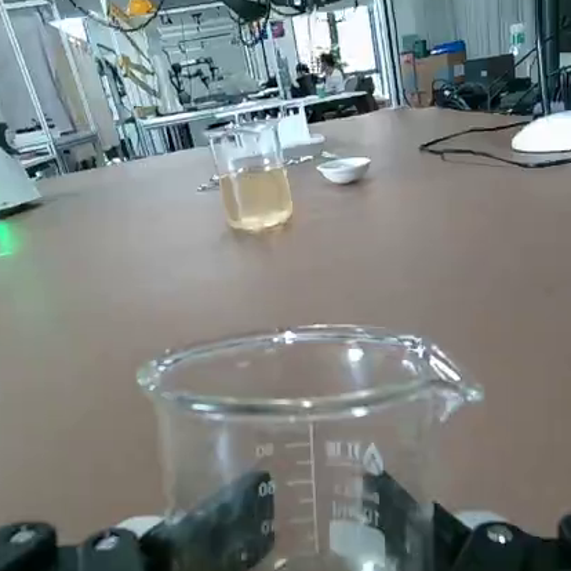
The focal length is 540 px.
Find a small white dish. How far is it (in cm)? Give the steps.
Position in the image: (344, 171)
Edge pixels: (322, 173), (367, 168)
Size in pixels = sqrt((367 - 322)^2 + (173 - 168)^2) = 45 px
Real size ≈ 5.7 cm
Depth = focal length * real size / size in pixels = 540 * 5.7 / 45 = 68.4 cm
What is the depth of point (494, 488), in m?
0.17
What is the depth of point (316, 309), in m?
0.33
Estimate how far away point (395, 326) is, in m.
0.29
